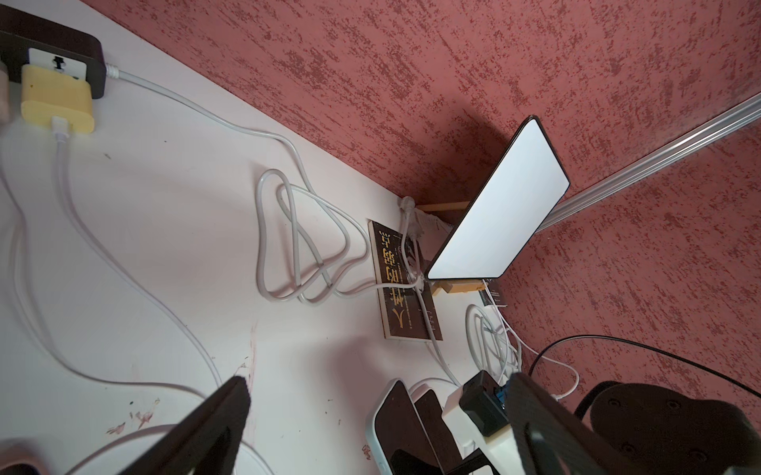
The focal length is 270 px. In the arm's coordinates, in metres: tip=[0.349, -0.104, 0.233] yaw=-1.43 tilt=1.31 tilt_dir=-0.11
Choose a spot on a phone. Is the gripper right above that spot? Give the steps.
Phone: at (395, 428)
Where the gripper would land: (189, 447)
Offset right in the picture: about 0.139 m
Offset up in the picture: about 0.016 m
Picture right, in the arm's axes = (cos(yaw), sin(yaw)) = (cos(-1.43), sin(-1.43)) = (0.140, -0.990)
Picture up, in the arm's axes = (-sin(yaw), cos(yaw)) = (0.990, 0.140)
Move = offset right * picture right + offset up * picture up = 0.139 * (0.140, -0.990) + 0.016 * (0.990, 0.140) = (0.035, -0.135) m
Target = tip + move = (0.349, -0.104) + (0.035, -0.135) = (0.384, -0.239) m
Length of the move = sqrt(0.035^2 + (-0.135)^2) = 0.139 m
Lined up (within 0.02 m)? 0.139 >= 0.02, so no
